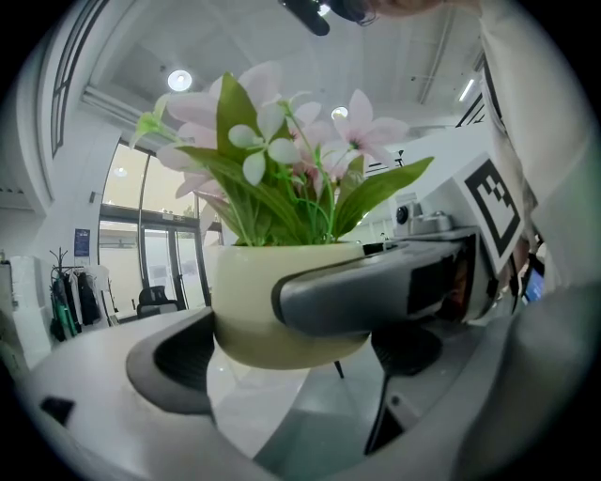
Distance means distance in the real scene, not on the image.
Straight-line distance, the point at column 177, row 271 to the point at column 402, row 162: 6.9 m.
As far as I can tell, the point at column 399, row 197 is 3.6 m from the camera.
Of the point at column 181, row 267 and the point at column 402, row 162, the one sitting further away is the point at column 402, row 162.
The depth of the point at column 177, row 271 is 2.6 m.
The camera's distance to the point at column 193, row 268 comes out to 3.0 m.
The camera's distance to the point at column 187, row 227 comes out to 3.1 m.
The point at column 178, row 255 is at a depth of 2.7 m.
